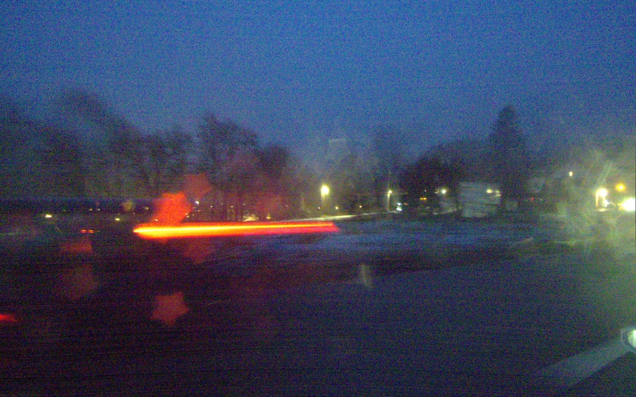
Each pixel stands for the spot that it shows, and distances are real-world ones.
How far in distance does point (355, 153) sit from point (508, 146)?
36.5m

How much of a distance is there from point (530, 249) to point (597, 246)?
12.4ft

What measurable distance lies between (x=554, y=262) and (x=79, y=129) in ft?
177

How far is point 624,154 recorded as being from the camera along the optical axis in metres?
46.1

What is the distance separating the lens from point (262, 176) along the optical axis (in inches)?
2844

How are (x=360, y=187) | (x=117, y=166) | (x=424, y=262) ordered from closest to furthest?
(x=424, y=262) < (x=360, y=187) < (x=117, y=166)

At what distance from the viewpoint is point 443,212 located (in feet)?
154

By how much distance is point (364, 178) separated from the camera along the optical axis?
40.8 metres

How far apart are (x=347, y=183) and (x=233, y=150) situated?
95.9 feet

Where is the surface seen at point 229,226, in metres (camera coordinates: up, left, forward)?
(-0.20, 0.74, 2.63)

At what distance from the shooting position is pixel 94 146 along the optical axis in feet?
147

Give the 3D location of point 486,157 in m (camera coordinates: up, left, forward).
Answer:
(6.41, -25.52, 50.14)

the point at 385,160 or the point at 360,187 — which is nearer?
the point at 360,187

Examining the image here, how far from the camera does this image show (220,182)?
53.6 metres

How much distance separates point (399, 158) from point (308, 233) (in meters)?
45.0

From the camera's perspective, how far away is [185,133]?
53.2m

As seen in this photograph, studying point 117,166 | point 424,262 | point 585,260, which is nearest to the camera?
point 424,262

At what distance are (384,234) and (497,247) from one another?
177 inches

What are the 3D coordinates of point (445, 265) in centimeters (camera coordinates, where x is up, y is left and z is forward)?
(-146, -292, 763)

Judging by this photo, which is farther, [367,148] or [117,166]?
[117,166]

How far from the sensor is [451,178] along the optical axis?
143 feet

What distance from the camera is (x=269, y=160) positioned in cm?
7013

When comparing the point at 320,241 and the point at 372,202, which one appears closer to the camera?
the point at 320,241
